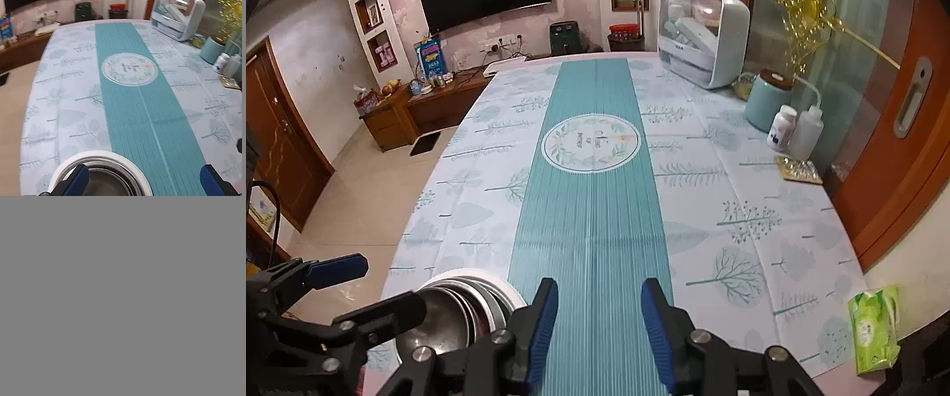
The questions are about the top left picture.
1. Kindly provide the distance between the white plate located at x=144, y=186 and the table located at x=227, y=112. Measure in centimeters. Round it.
That's roughly 41cm.
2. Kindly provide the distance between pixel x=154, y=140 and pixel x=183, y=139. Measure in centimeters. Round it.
That's roughly 8cm.
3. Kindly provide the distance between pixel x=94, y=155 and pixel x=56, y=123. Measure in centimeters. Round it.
That's roughly 15cm.
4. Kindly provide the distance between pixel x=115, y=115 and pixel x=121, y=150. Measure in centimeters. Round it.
That's roughly 10cm.
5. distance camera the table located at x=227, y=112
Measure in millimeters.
Looks like 430mm.
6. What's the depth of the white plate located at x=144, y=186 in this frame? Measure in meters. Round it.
The depth is 0.26m.
